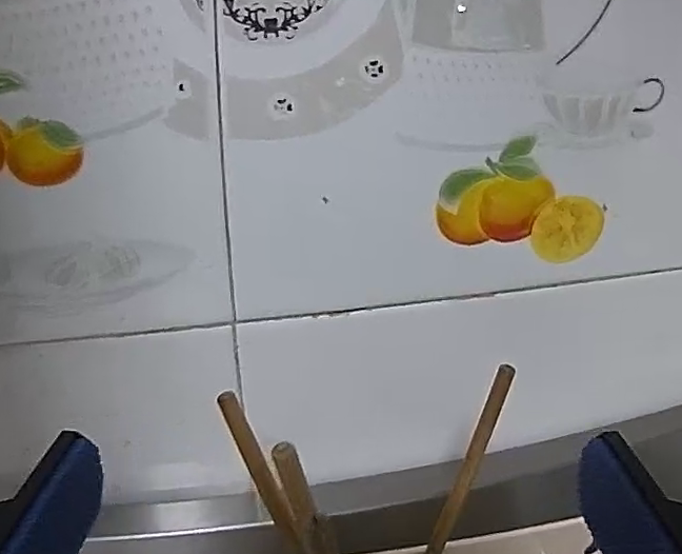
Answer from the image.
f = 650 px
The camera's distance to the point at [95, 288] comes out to 29 centimetres.
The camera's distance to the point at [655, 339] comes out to 38 centimetres.
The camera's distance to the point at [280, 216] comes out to 29 centimetres.
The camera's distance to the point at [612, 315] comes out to 36 centimetres.
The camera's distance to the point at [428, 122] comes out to 29 centimetres.
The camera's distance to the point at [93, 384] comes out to 31 centimetres.
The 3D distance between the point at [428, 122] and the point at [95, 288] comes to 17 centimetres.
